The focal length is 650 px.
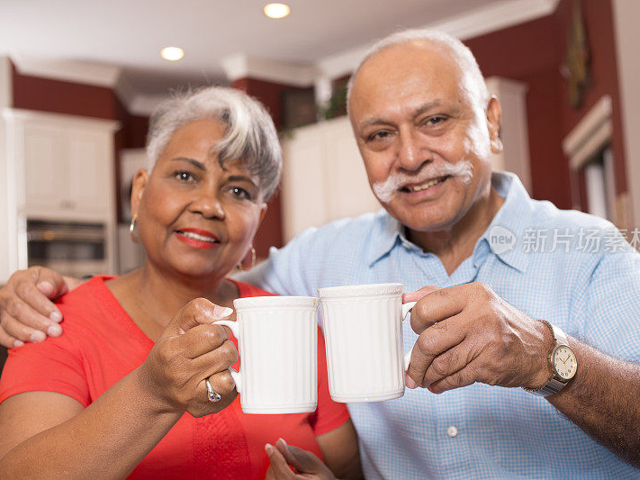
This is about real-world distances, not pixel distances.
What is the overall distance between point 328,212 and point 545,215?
16.9 ft

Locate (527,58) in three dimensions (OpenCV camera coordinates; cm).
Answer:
(182, -158, 570)

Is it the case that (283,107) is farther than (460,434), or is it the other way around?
(283,107)

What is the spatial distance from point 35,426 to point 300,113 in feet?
20.3

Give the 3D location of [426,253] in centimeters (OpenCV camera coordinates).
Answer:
(24, 3, 150)

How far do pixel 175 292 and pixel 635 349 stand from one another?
3.01 ft

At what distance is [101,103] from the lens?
7.05 meters

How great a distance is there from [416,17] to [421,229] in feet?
16.2

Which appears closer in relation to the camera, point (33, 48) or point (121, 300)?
point (121, 300)

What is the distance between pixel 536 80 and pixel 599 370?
17.1ft

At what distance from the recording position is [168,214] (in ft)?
4.52

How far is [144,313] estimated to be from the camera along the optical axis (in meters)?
1.40

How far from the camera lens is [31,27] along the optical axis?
234 inches

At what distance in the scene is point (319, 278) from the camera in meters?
1.63

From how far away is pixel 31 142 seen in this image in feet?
21.4

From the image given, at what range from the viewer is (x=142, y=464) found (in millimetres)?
1198

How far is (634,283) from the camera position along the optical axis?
48.6 inches

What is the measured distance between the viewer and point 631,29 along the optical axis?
3836 mm

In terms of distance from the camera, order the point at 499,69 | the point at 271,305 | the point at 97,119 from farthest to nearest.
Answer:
1. the point at 97,119
2. the point at 499,69
3. the point at 271,305

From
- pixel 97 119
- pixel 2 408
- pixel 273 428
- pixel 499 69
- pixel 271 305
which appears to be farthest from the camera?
pixel 97 119

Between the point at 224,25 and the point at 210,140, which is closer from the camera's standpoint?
the point at 210,140

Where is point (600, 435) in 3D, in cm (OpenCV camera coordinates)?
(43, 30, 99)

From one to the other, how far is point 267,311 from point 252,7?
16.5 feet
